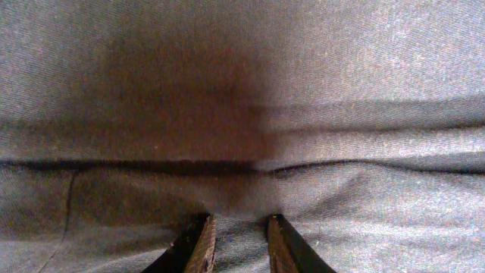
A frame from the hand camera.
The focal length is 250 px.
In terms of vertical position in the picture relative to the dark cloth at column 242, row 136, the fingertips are further down.
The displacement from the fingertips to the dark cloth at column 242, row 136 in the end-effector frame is 0.1 centimetres right, 3.5 centimetres up and 0.6 centimetres forward.
